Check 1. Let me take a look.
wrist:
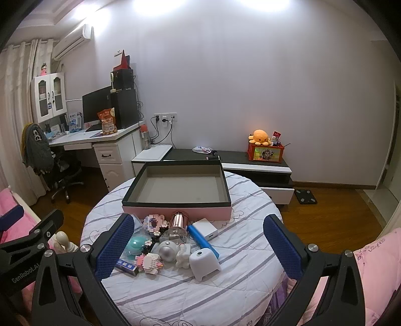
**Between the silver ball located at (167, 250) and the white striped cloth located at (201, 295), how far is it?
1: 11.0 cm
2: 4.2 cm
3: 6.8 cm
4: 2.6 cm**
1

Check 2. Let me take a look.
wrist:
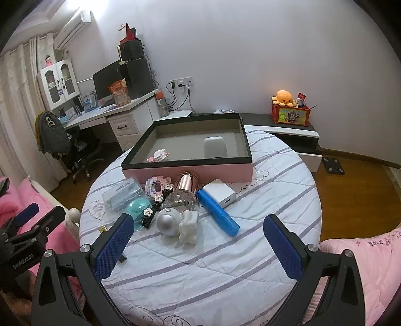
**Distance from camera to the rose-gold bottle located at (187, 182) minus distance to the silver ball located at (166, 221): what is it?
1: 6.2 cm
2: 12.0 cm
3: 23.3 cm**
1

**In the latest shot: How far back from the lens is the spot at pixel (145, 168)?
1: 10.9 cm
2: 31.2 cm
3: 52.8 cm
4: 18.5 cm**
2

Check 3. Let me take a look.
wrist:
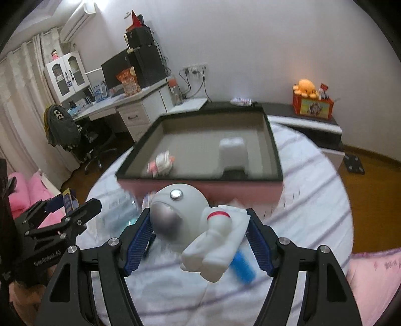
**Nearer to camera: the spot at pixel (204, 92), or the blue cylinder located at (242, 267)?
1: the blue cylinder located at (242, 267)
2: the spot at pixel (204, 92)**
1

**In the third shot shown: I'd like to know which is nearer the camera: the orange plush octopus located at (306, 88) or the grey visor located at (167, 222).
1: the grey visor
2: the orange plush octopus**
1

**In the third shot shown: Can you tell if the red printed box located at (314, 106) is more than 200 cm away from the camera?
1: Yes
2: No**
2

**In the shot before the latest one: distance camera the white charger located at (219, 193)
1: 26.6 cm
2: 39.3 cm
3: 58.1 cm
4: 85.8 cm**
1

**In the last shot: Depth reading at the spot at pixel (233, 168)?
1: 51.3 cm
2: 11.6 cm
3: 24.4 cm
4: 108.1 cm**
3

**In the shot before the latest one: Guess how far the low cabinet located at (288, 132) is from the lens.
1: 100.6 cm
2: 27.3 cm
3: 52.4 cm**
1

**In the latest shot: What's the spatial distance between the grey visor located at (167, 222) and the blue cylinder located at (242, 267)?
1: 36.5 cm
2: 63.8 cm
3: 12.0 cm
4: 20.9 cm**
3

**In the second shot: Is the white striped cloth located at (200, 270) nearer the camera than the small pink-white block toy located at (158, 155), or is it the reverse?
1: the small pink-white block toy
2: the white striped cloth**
2

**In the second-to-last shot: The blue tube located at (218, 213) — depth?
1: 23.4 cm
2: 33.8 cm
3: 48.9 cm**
1

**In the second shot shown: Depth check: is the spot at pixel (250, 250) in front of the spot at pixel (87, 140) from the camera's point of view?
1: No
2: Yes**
2

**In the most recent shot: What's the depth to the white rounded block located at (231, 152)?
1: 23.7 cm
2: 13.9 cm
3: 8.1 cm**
1

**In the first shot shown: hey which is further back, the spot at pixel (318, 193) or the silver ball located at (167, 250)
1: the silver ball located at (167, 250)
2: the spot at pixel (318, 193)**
2

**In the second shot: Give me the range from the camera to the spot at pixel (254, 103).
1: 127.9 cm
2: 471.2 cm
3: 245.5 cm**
1

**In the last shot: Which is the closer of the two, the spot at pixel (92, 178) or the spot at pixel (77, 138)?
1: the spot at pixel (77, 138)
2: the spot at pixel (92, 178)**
1

